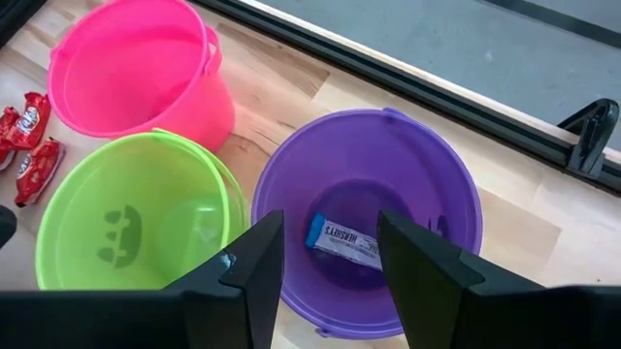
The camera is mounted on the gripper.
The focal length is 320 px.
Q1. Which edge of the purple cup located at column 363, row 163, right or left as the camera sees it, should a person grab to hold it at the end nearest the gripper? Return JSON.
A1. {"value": "left"}

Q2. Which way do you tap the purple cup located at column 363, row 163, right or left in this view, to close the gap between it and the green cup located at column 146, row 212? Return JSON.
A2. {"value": "left"}

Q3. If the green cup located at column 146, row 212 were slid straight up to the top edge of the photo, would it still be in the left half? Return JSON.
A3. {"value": "yes"}

